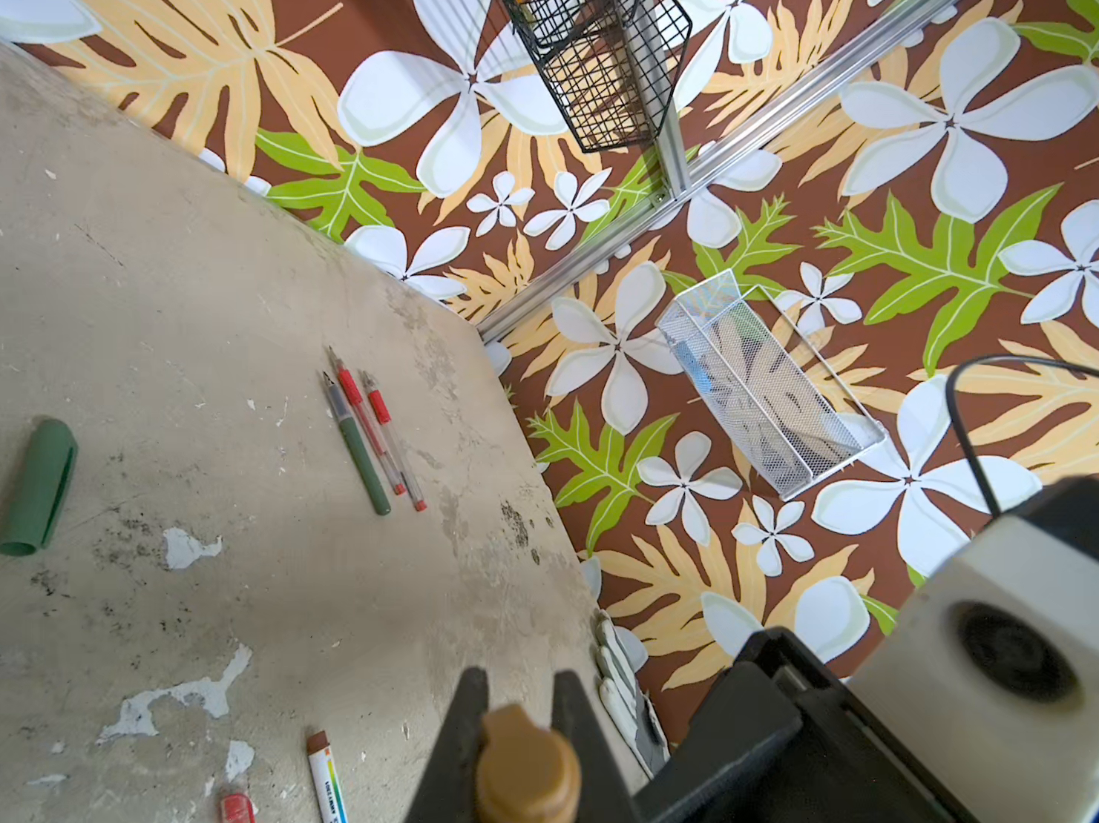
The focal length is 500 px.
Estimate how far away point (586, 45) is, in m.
0.522
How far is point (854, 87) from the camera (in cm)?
71.6
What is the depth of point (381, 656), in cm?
33.0
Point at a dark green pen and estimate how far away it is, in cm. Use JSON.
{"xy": [330, 385], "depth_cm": 41.7}
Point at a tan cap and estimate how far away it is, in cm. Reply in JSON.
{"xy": [528, 768], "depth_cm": 6.2}
